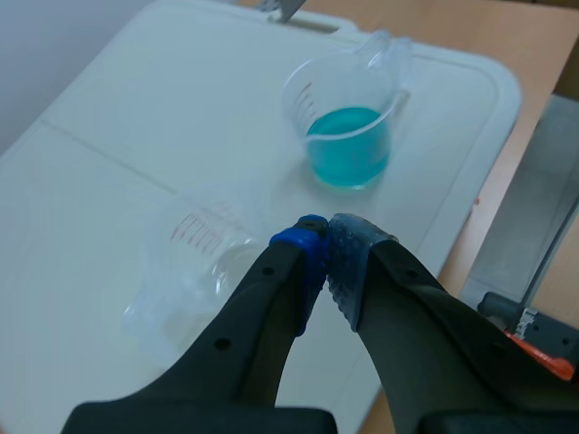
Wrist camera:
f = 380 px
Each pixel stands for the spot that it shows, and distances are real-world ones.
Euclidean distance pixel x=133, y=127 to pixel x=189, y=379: 46.4 cm
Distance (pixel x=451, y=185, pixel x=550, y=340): 23.3 cm
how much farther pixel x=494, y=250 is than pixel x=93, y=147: 63.9 cm
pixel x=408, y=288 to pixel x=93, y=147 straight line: 48.1 cm
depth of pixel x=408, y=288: 8.5 cm
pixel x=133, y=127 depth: 46.9 cm
